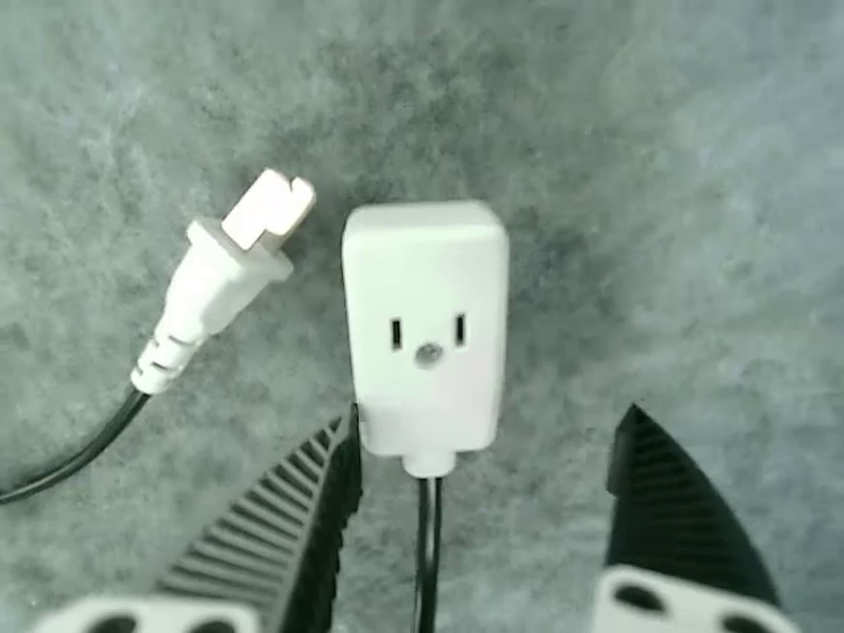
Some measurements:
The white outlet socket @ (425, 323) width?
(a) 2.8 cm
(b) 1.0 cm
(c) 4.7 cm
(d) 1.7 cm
a
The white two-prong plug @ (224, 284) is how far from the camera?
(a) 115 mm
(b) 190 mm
a
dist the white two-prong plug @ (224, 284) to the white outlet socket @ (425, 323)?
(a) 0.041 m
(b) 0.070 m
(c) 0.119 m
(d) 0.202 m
a
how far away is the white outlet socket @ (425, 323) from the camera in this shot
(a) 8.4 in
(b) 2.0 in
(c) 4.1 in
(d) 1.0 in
c
